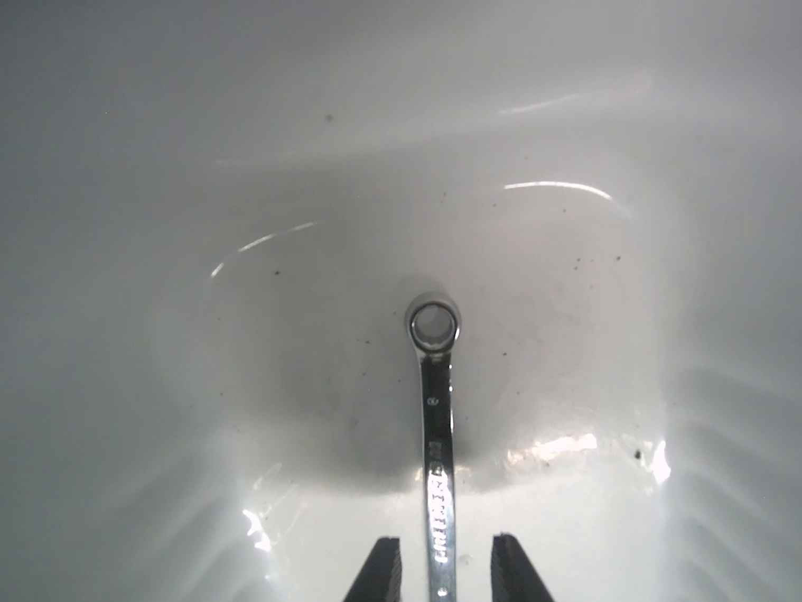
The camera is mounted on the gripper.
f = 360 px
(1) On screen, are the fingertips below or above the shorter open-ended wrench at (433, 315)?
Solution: below
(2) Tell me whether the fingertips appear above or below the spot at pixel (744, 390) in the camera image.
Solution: below
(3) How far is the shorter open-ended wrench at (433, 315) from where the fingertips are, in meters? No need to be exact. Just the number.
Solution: 0.06
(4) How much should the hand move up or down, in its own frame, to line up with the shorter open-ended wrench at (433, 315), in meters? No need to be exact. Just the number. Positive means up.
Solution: 0.05
